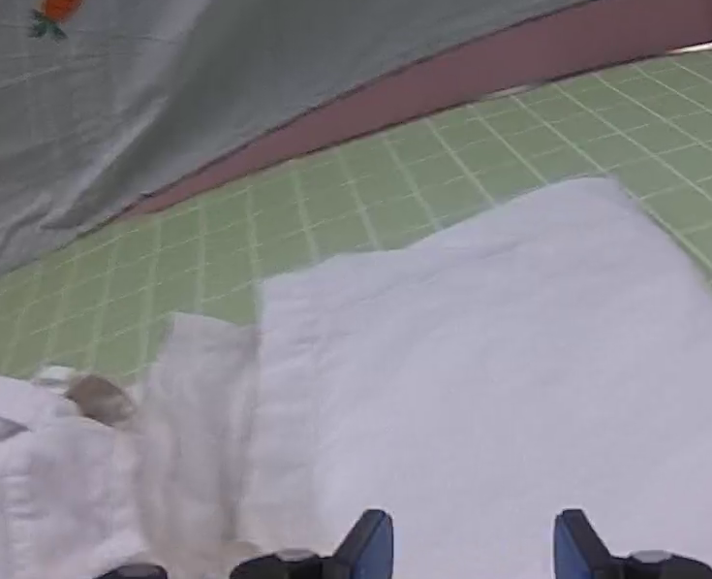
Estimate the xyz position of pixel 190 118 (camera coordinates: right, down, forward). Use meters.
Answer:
(-0.136, -0.137, 0.566)

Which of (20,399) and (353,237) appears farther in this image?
(353,237)

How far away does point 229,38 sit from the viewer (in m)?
0.54

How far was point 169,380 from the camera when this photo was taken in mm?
289

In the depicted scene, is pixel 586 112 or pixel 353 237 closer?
pixel 353 237

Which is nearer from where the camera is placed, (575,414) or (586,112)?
(575,414)

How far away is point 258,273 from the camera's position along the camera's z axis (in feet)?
1.48

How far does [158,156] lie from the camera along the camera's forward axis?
57.3 cm

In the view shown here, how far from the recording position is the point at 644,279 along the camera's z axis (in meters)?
0.29

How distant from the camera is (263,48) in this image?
21.93 inches

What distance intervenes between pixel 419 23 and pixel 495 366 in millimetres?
385

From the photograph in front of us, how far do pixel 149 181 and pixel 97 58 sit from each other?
111 millimetres

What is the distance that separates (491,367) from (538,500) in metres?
0.06

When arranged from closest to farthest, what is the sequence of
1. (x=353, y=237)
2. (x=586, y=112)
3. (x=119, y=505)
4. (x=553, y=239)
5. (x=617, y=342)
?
(x=119, y=505) → (x=617, y=342) → (x=553, y=239) → (x=353, y=237) → (x=586, y=112)

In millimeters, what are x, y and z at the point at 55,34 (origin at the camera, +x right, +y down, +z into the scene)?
(-240, -199, 510)

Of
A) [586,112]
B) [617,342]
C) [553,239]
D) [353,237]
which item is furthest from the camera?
[586,112]

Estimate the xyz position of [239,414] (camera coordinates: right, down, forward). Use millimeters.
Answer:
(-49, 51, 297)

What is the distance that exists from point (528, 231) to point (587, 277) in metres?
0.04

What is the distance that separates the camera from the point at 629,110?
0.51 m

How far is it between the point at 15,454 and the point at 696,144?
439 millimetres

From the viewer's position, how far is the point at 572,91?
0.57 metres

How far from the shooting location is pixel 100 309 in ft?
1.56

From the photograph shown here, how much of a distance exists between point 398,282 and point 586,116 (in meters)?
0.27
